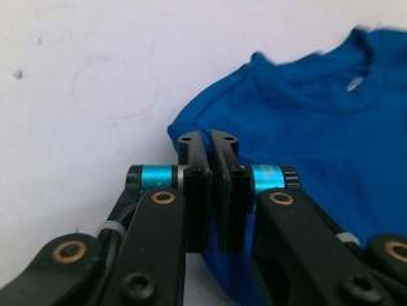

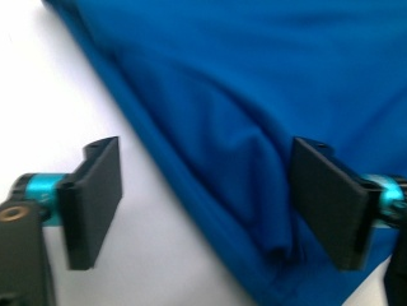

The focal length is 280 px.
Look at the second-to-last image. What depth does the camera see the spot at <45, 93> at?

around 14.2 cm

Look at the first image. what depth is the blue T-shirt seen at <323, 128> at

around 17.3 cm

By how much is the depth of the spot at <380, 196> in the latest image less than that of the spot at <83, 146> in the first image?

5.7 cm

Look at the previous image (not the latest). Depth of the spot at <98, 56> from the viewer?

around 16.9 cm

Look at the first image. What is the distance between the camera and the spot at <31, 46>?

around 16.0 cm

